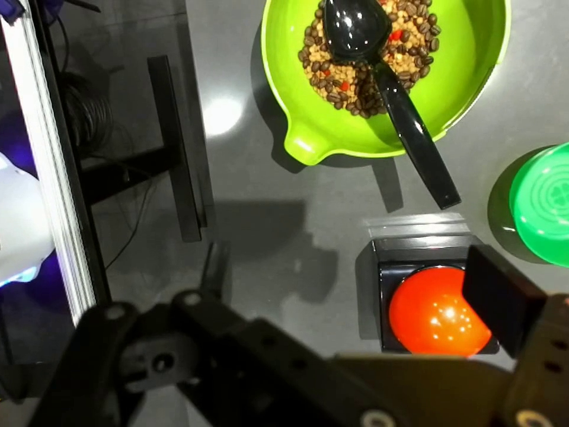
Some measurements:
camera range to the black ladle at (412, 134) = 349 millimetres
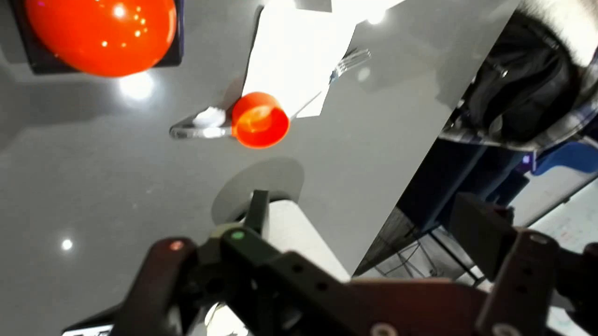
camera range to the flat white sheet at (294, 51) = 439 millimetres
